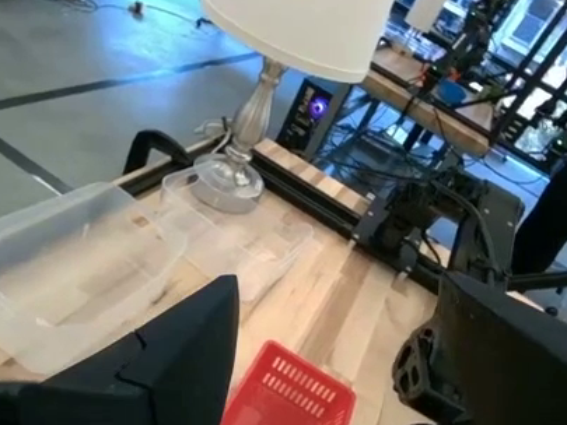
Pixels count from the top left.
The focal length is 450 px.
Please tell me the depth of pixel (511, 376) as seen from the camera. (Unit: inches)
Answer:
2.9 in or so.
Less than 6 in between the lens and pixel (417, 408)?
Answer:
No.
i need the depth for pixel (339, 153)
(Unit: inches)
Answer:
About 114.5 in.
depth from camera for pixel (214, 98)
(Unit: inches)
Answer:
I'd estimate 129.3 in.
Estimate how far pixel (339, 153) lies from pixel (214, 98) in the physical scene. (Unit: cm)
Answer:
About 102.9 cm, straight-line.
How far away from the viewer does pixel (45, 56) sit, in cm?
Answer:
It's about 276.9 cm away.
